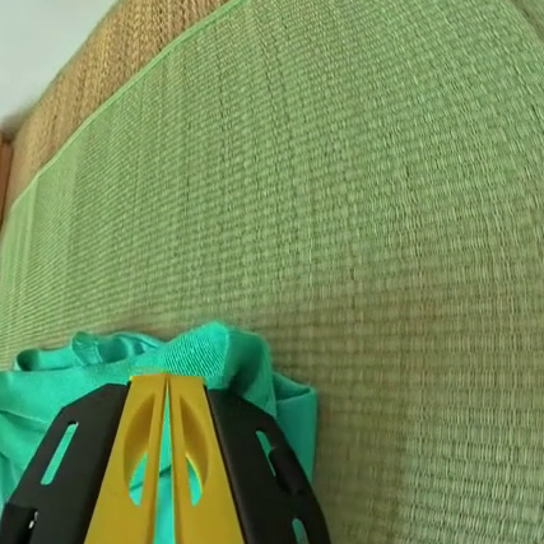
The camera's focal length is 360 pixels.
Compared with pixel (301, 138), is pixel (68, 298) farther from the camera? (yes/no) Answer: yes
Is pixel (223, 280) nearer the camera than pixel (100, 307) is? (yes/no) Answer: yes
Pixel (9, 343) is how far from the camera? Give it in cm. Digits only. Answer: 52.5
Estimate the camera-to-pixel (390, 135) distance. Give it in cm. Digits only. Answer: 22.2
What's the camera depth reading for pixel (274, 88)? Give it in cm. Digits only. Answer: 29.0
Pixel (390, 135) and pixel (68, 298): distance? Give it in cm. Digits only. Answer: 39.4
